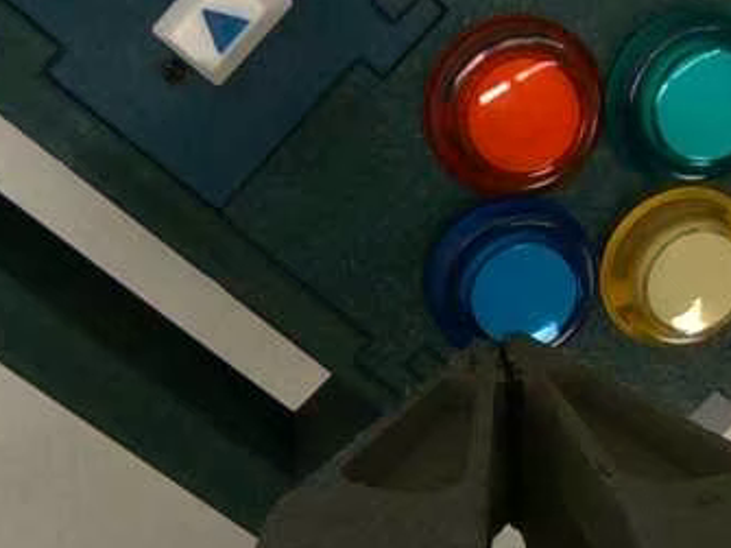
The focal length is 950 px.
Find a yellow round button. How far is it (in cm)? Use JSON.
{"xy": [684, 265], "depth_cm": 17.8}
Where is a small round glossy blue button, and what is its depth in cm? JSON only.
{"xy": [511, 278], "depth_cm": 17.2}
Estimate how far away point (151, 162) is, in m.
0.165
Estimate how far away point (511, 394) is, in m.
0.121
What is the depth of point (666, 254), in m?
0.177
